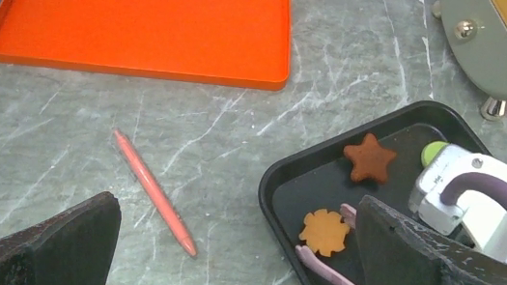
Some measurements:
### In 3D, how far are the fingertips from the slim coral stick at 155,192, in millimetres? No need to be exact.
244

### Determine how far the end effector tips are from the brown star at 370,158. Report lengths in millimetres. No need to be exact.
287

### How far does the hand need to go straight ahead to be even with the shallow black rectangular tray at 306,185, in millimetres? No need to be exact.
152

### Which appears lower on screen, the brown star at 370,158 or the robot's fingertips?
the robot's fingertips

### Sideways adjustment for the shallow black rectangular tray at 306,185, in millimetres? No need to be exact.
57 right

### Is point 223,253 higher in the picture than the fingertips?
no

